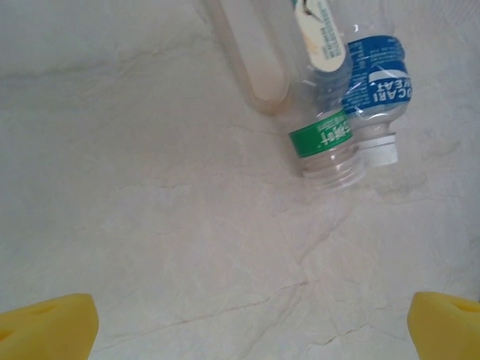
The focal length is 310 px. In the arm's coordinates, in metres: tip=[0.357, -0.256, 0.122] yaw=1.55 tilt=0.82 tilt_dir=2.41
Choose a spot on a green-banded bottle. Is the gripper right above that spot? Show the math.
Green-banded bottle: at (322, 137)
Where the gripper would land: (148, 274)
Offset right in the picture: about 0.090 m
Offset up in the picture: about 0.082 m
Picture right, in the arm's axes = (cos(yaw), sin(yaw)) = (cos(1.55), sin(1.55)) = (0.021, 1.000)
Picture up, in the arm's axes = (-sin(yaw), cos(yaw)) = (-1.000, 0.021)
Move = offset right * picture right + offset up * picture up = 0.090 * (0.021, 1.000) + 0.082 * (-1.000, 0.021) = (-0.080, 0.092) m
Target = tip + move = (0.357, -0.256) + (-0.080, 0.092) = (0.277, -0.164) m
Distance to move = sqrt((-0.080)^2 + 0.092^2) = 0.122 m
Lined up (within 0.02 m)? 0.122 >= 0.02, so no
